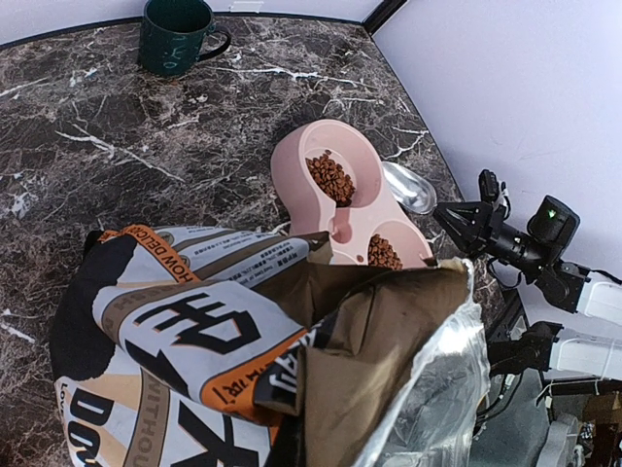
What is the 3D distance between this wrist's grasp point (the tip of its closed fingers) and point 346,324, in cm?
3.0

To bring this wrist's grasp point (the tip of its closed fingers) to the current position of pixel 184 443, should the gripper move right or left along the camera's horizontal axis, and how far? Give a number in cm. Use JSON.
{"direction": "left", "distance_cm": 4.0}

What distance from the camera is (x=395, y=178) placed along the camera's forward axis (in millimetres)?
526

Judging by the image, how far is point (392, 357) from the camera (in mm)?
81

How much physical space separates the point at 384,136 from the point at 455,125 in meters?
0.232

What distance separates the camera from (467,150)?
662 mm

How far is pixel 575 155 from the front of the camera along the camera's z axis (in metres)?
0.476

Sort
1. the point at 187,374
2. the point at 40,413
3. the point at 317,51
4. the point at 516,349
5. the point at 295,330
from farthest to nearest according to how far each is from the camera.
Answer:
the point at 317,51 > the point at 516,349 > the point at 40,413 > the point at 295,330 > the point at 187,374

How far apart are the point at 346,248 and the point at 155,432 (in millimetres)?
314

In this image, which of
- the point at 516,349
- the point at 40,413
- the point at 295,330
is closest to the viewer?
the point at 295,330

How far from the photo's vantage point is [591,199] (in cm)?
47.5

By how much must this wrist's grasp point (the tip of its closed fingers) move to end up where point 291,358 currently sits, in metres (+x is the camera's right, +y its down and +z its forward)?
(-0.006, -0.014, 0.010)

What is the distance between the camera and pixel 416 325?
0.091 metres

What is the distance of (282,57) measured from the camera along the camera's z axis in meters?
0.501

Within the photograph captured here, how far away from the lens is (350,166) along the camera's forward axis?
1.565 ft

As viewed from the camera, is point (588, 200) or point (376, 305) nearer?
point (376, 305)

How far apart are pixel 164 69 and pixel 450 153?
2.007 feet

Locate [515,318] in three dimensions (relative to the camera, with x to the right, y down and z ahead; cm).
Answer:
(47.7, 18.8, 62.9)

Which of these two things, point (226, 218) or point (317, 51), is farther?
point (317, 51)

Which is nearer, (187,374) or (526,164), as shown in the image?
(187,374)

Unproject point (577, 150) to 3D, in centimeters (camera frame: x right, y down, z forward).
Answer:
(52.2, -16.0, 47.0)

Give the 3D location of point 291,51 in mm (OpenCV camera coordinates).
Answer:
(-20, -315, 515)

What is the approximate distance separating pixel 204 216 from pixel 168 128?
121 mm

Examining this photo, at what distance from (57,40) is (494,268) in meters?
0.879

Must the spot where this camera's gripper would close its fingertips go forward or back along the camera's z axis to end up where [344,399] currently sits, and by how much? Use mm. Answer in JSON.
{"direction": "back", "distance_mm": 21}

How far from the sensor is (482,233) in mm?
444

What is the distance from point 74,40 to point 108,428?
0.480 meters
